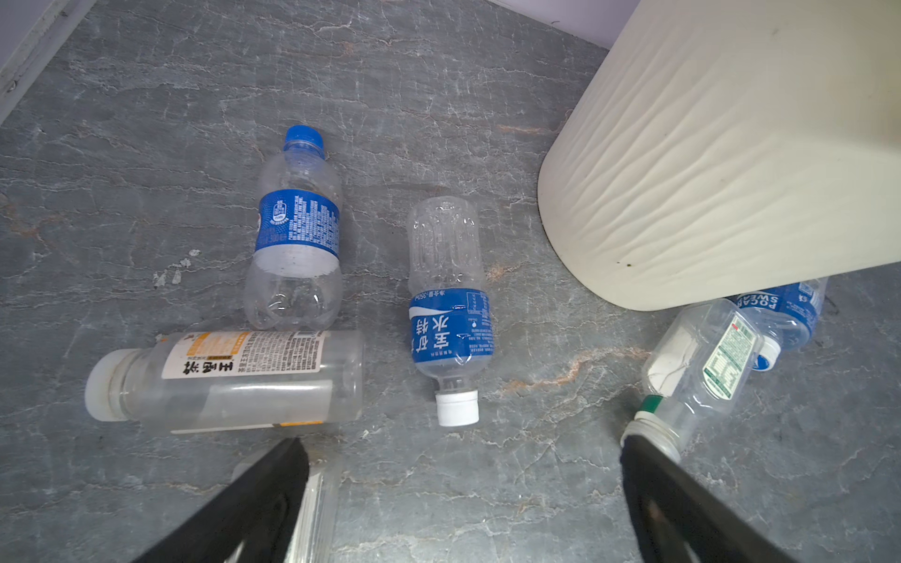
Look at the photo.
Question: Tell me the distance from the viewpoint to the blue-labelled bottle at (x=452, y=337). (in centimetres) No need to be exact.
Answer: ~22 centimeters.

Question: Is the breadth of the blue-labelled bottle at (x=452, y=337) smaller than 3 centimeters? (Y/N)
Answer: N.

